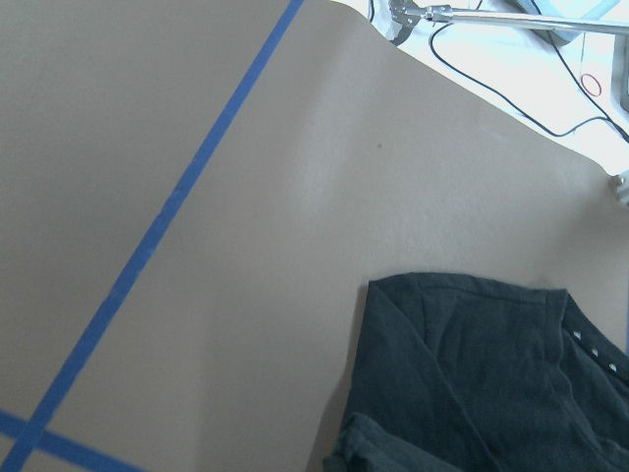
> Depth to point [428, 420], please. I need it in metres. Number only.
0.309
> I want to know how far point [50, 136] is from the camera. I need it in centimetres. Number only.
29.9
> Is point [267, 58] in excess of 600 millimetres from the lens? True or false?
False.
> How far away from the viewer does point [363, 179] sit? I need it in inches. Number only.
14.6
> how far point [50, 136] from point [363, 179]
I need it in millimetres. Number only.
225
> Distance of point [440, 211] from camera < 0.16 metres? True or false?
False.
